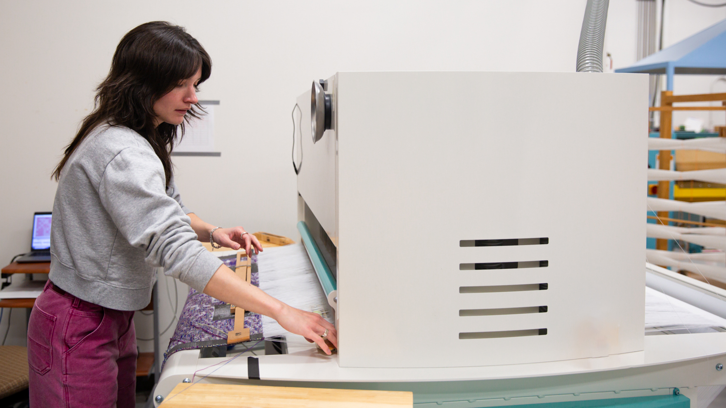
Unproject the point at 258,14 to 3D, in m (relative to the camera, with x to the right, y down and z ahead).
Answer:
(-0.54, -0.98, 2.30)

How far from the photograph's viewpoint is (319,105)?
2.76 feet

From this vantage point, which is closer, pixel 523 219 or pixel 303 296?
pixel 523 219

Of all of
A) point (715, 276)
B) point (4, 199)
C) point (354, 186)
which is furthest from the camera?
point (4, 199)

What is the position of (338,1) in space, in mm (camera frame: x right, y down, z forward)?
(-131, -1070, 2340)

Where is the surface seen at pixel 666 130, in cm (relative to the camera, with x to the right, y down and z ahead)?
(159, -38, 233)

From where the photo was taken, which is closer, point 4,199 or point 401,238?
point 401,238

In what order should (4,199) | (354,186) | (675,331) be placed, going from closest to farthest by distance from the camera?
(354,186) → (675,331) → (4,199)

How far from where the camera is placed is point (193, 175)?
2.37 meters

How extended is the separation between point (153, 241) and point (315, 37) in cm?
185

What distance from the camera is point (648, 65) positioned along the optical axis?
262 centimetres

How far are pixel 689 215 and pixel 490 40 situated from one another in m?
1.82

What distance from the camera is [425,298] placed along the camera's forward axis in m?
0.81

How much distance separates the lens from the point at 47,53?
2.25 meters

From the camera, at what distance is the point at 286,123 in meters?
2.38

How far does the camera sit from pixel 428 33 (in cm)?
240

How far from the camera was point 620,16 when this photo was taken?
303 centimetres

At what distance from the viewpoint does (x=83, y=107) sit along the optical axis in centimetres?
231

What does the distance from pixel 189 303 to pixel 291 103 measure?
140 cm

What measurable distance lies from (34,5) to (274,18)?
1192mm

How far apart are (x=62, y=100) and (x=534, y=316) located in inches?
97.7

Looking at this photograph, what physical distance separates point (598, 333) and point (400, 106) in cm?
58

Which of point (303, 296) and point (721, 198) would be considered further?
point (721, 198)
